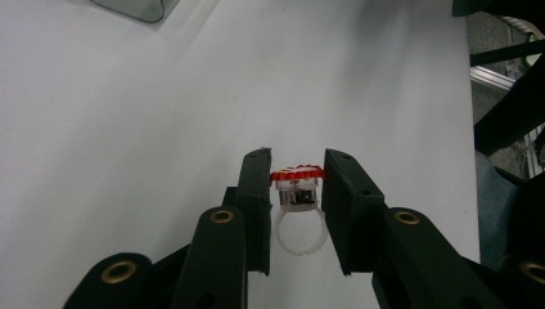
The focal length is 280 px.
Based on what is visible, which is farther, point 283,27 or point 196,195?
point 283,27

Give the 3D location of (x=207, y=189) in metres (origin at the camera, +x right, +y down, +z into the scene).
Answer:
(-0.033, 0.019, 0.144)

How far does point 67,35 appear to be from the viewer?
0.165 meters

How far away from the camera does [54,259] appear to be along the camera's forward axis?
0.394 feet

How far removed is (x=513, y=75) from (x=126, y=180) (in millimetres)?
1639

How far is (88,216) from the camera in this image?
0.129m

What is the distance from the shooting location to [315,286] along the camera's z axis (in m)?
0.134

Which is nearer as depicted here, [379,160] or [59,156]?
[59,156]

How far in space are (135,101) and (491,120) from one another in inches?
18.39

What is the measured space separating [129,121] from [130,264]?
112 millimetres

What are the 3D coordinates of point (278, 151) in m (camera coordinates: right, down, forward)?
(0.004, -0.002, 0.160)

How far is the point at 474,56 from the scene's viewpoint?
1.158 m

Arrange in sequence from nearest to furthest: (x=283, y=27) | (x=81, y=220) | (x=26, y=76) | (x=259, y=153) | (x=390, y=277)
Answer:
(x=390, y=277) < (x=259, y=153) < (x=81, y=220) < (x=26, y=76) < (x=283, y=27)

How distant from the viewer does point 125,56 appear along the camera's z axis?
16.7 cm

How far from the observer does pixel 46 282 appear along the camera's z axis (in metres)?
0.117

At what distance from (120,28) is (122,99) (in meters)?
0.053

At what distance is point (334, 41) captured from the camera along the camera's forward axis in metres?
0.203
